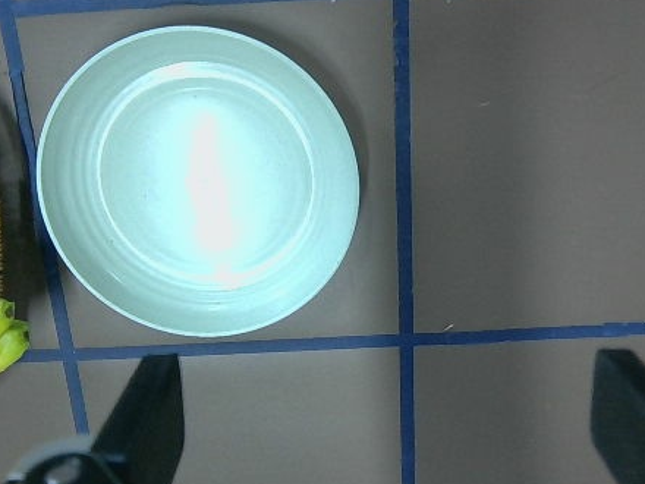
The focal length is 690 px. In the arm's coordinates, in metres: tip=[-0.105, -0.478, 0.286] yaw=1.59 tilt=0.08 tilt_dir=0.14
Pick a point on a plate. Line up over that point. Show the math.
Plate: pixel (197, 182)
Where the gripper would land: (359, 132)
Gap right in the image ≈ -0.103 m
Gap up in the image ≈ -0.028 m
Image right, in the arm's axes = (cos(yaw), sin(yaw)) = (cos(1.59), sin(1.59)) = (-0.019, 1.000)
Image up, in the arm's axes = (-sin(yaw), cos(yaw)) = (-1.000, -0.019)
Move = gap right × image right + gap up × image up = -0.103 × (-0.019, 1.000) + (-0.028) × (-1.000, -0.019) = (0.030, -0.102) m
Target = tip + move = (-0.105, -0.478) + (0.030, -0.102) = (-0.075, -0.580) m
Distance to move = √(0.030² + (-0.102)²) = 0.106 m
Already lined up (within 0.02 m)? 0.106 ≥ 0.02, so no
